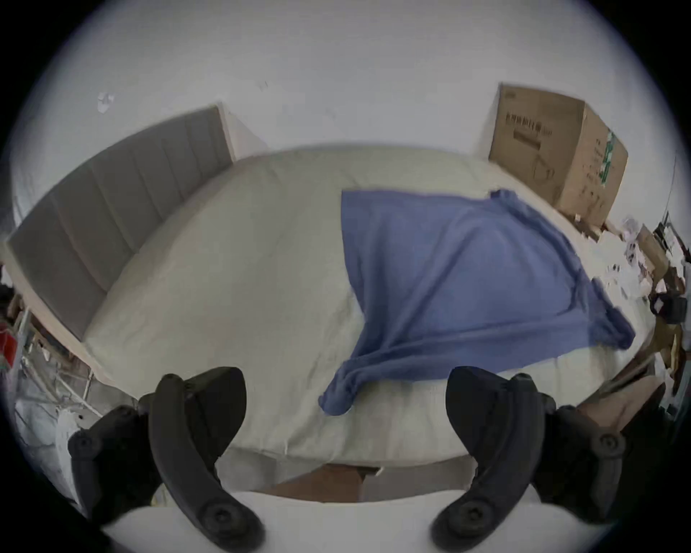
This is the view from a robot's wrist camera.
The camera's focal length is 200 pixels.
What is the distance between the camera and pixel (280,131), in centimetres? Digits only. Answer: 88
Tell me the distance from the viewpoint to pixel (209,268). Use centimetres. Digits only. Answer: 34
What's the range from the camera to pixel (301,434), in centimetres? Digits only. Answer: 16
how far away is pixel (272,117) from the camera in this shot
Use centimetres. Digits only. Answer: 82
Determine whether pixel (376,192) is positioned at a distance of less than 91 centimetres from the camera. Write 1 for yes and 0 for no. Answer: 1
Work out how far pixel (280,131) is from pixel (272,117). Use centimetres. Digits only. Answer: 10
